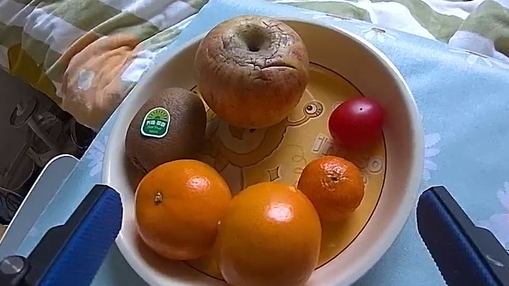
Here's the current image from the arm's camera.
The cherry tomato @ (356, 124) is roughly 3 centimetres across.
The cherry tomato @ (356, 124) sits 20 centimetres from the camera.
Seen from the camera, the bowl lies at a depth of 24 centimetres.
